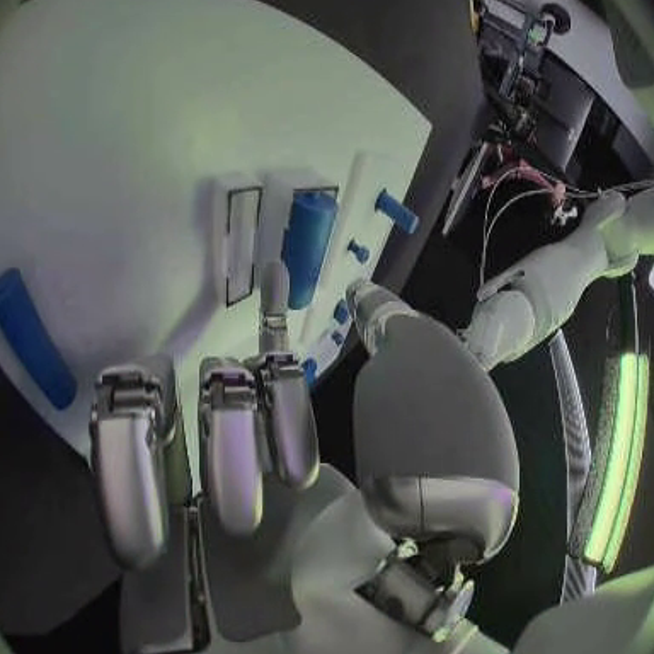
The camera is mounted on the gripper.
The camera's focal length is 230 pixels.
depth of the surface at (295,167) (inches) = 4.7
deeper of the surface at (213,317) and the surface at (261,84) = surface at (213,317)
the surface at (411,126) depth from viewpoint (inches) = 7.7
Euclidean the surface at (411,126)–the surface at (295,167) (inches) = 6.3
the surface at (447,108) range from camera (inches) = 9.6
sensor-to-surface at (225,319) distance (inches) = 5.6
